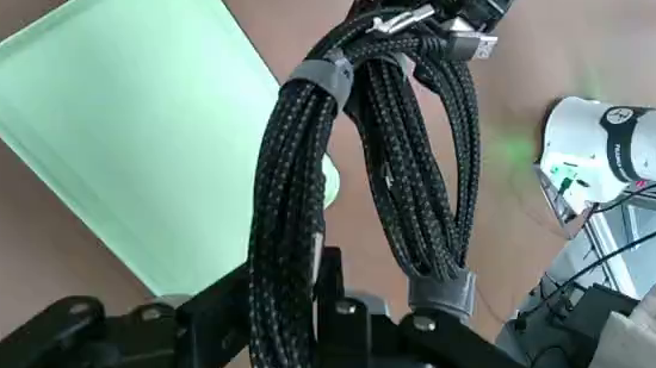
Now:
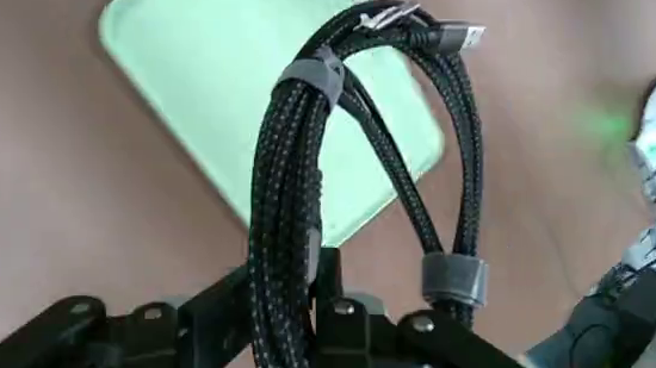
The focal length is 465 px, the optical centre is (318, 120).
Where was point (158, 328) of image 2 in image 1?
on the gripper
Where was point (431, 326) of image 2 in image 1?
on the gripper
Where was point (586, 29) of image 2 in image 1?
[475, 61]
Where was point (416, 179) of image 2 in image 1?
hidden
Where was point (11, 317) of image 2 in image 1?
out of view
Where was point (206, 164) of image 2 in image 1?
[87, 218]
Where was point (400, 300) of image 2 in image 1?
hidden
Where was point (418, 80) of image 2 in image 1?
hidden
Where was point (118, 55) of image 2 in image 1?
out of view
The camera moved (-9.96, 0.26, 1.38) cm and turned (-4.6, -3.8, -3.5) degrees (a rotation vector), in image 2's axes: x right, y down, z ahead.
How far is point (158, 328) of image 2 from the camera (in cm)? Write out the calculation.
Same point in image 1: it moves with the camera, so can't triangulate
Estimated depth ≈ 10.1 cm
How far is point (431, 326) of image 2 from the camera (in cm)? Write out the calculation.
Same point in image 1: it moves with the camera, so can't triangulate
Estimated depth ≈ 10.0 cm
